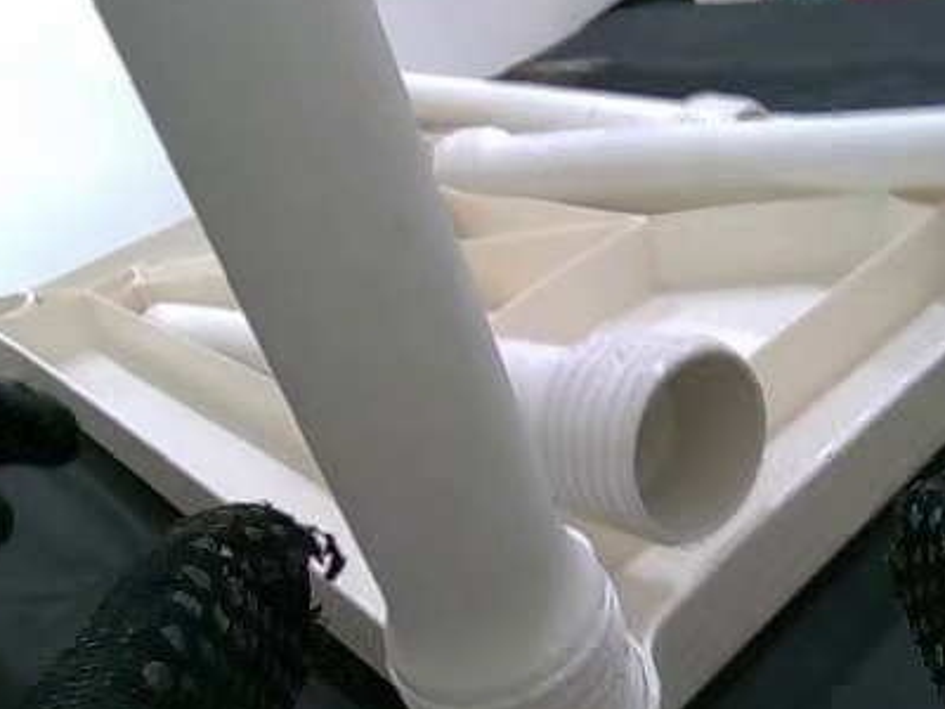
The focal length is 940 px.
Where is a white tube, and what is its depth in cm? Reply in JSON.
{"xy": [275, 95], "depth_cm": 11.6}
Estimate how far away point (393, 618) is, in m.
0.163
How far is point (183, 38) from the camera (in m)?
0.111
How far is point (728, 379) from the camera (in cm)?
20.1
